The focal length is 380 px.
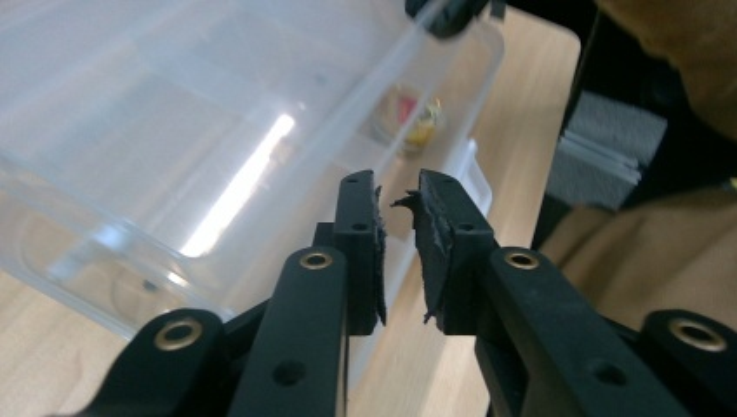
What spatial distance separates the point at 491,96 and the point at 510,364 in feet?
1.29

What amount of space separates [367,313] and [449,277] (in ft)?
0.06

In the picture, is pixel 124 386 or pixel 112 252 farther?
pixel 112 252

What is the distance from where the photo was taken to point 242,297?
271mm

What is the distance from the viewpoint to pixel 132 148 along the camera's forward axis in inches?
12.71

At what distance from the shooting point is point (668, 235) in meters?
0.30

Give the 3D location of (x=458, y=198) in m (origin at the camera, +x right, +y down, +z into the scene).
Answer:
(0.021, -0.002, 0.089)

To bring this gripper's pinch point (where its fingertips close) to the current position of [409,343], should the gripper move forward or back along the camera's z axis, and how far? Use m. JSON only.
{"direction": "forward", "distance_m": 0.164}

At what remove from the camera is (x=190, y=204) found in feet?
0.99

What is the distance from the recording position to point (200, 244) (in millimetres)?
288

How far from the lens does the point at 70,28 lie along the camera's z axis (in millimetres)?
386

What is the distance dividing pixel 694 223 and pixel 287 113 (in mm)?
359

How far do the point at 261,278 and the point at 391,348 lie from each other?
0.11 meters

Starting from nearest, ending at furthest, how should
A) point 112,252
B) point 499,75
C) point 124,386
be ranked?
point 124,386
point 112,252
point 499,75

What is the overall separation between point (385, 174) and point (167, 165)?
7.34 inches

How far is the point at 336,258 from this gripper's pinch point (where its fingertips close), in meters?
0.04

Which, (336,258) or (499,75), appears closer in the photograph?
(336,258)

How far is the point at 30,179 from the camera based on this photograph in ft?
0.97

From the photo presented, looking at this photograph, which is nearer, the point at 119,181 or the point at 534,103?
the point at 119,181

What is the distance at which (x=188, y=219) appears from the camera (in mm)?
296

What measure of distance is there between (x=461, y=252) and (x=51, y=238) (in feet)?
1.06

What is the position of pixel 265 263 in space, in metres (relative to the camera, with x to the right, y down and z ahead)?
(-0.079, 0.041, 0.286)

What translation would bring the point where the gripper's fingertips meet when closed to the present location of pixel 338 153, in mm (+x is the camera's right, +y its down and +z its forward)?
(-33, -46, 240)

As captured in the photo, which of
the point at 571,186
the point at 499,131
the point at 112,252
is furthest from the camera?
the point at 571,186

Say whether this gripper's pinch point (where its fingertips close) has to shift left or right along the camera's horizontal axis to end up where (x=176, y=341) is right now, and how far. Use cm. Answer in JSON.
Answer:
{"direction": "left", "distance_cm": 3.3}

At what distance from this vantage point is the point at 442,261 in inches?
3.17

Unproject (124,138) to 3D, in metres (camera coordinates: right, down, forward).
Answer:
(-0.213, -0.062, 0.327)
